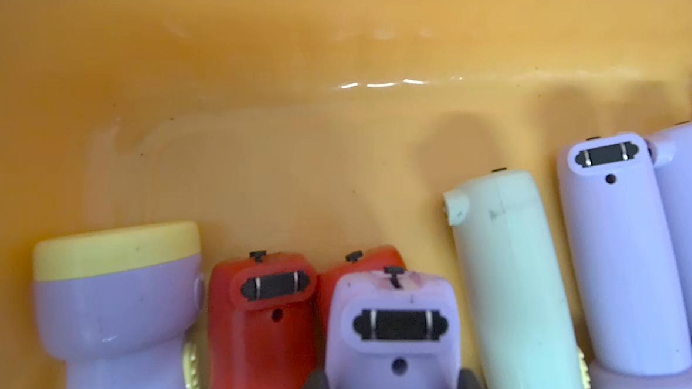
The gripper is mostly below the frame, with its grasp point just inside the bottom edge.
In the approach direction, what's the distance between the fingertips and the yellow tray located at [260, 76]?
0.095 m
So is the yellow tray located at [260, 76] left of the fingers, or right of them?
left
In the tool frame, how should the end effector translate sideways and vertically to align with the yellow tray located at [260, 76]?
0.053 m to the left and 0.046 m up
